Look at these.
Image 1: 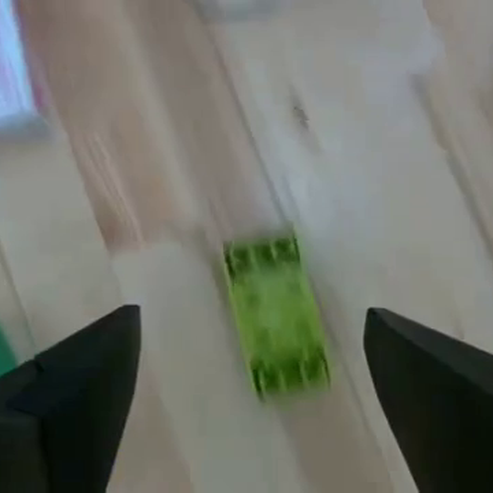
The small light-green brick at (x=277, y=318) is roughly 34 millimetres across.
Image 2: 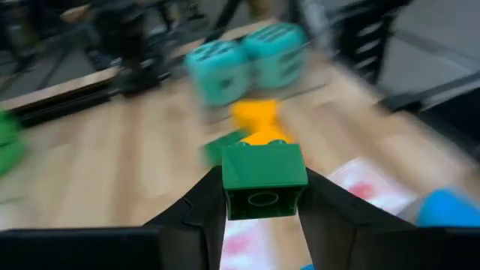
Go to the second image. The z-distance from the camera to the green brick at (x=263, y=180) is 87 millimetres.
